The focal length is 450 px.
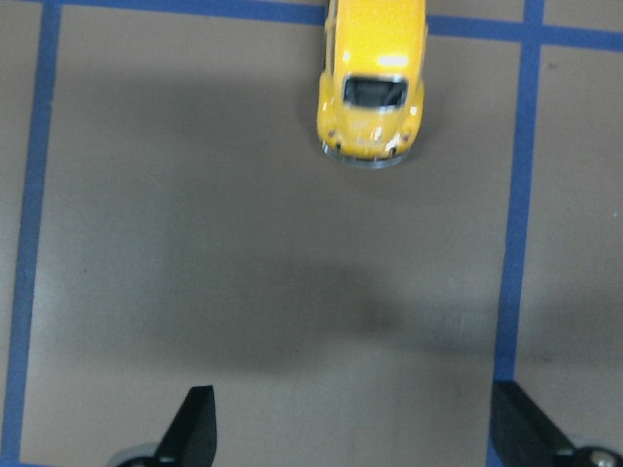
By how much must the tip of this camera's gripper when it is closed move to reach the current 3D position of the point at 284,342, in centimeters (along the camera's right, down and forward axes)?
(-2.7, -0.4, 6.2)

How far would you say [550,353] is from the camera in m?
0.22

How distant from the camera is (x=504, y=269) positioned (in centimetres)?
22.2

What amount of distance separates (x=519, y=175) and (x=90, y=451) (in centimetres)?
25.2

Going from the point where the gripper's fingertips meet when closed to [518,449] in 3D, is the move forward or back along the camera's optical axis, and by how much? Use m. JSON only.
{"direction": "back", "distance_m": 0.034}

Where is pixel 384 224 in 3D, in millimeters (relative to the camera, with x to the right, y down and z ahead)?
(35, -5, 222)

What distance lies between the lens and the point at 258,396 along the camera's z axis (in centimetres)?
22.2

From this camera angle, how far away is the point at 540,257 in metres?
0.22

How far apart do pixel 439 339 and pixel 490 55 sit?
14.2cm

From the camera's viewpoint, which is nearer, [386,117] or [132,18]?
[386,117]

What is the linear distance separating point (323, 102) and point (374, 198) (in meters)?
0.06

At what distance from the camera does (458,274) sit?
8.73 inches

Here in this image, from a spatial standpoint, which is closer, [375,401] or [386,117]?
[386,117]

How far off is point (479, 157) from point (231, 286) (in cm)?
13.8

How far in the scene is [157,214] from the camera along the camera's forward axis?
224mm

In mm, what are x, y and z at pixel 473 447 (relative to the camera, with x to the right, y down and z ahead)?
(78, 104, 221)

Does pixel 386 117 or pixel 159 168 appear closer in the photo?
pixel 386 117

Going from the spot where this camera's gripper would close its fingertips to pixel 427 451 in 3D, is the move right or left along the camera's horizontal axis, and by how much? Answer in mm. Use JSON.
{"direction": "right", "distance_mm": 43}

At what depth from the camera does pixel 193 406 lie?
0.431ft

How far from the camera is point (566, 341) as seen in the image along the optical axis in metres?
0.22

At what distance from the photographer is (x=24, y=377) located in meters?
0.22

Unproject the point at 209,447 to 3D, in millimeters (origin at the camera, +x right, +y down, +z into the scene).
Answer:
(-32, 66, 140)

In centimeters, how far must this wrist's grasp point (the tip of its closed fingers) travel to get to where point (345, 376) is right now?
6.3

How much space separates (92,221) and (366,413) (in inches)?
6.50

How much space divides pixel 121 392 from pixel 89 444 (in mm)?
30
